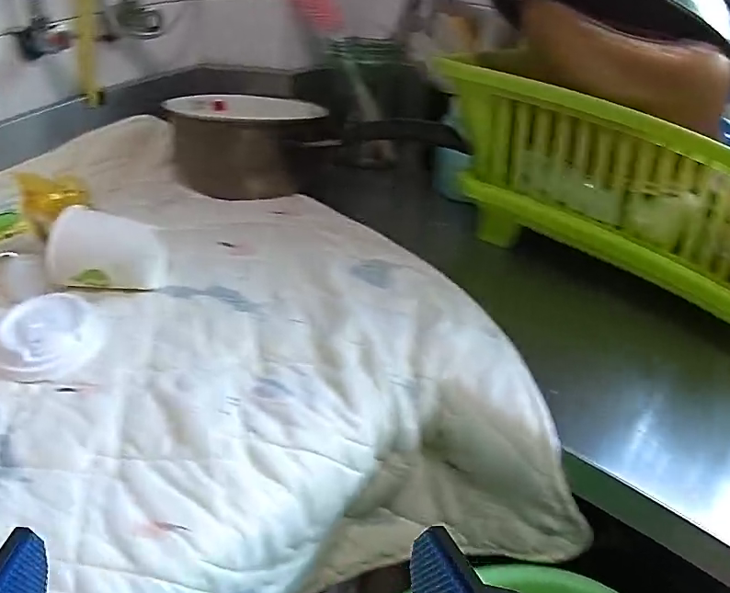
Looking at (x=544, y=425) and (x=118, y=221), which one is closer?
(x=544, y=425)

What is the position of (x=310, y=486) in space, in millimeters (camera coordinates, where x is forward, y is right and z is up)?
(303, -29, -106)

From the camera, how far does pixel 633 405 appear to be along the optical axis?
1.266 ft

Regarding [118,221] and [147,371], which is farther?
[118,221]

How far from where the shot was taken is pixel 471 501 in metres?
0.425

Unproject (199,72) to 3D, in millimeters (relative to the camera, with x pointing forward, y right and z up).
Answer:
(766, -224, 338)

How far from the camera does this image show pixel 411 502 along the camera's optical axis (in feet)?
1.474

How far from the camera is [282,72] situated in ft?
2.353

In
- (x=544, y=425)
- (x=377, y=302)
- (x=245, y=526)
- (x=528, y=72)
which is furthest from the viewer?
(x=528, y=72)

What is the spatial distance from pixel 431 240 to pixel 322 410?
28.0 cm

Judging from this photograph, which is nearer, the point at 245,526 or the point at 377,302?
the point at 245,526

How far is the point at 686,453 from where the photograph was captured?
35.0 centimetres

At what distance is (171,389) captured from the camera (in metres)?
0.341

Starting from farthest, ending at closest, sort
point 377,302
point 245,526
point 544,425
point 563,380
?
point 377,302
point 563,380
point 544,425
point 245,526

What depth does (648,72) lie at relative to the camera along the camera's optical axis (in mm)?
401

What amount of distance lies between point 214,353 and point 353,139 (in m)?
0.304

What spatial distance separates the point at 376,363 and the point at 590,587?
0.693ft

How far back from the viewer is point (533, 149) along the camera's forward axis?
0.503m

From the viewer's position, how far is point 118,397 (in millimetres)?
331

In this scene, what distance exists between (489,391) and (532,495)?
0.263 feet

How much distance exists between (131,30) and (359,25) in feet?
1.146

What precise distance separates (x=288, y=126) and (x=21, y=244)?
0.290 m

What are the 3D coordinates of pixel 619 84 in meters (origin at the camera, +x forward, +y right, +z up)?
(0.421, 0.221, 0.181)
